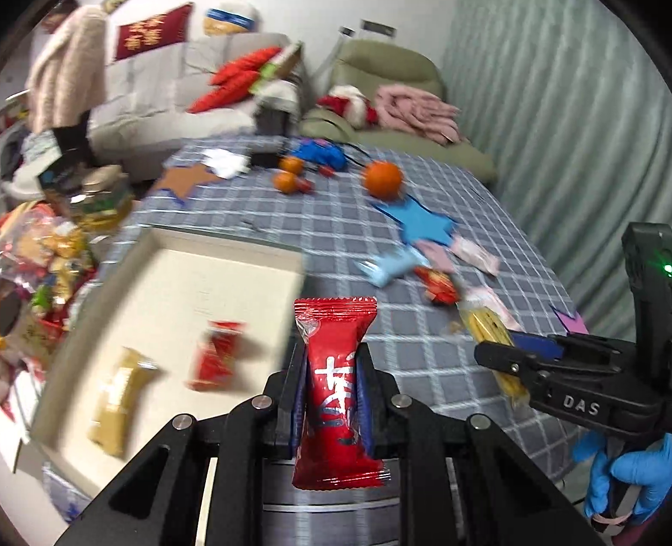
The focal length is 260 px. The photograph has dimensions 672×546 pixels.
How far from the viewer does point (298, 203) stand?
0.391 meters

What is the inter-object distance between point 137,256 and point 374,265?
0.925 feet

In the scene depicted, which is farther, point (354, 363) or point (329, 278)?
point (329, 278)

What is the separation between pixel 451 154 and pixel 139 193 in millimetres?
1629

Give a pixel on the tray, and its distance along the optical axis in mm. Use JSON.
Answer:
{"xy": [233, 246], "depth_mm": 272}

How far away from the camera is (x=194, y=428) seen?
6.1 cm

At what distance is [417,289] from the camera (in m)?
0.303

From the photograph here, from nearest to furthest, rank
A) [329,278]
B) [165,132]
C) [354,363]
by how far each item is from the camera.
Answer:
[354,363], [329,278], [165,132]

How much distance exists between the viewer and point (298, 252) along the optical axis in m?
0.268

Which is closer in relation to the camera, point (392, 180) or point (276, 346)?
point (276, 346)

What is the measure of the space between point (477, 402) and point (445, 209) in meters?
0.367

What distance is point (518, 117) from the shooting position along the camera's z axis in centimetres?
88.6

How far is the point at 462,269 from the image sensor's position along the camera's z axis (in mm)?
347

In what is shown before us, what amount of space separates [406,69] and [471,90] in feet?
1.414

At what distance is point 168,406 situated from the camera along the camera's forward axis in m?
0.159

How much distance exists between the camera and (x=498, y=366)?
150mm

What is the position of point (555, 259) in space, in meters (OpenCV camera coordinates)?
(0.877, -0.065, 0.777)

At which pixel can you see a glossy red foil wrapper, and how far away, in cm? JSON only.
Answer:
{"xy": [334, 392], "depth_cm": 9.5}

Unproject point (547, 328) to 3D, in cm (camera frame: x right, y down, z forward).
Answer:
(32.1, 7.9, 29.7)
